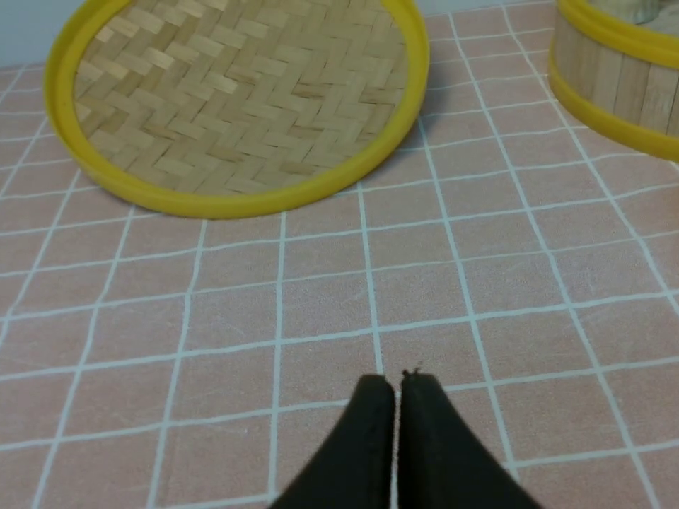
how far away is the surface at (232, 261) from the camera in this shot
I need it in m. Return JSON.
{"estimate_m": 0.350}
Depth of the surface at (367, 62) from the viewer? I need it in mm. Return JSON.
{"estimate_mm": 429}
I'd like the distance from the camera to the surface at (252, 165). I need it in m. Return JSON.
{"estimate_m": 0.392}
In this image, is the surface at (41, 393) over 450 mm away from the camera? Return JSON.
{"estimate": false}
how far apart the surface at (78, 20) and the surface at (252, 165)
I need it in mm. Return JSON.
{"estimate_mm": 160}
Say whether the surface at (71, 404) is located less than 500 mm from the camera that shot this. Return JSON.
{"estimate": true}
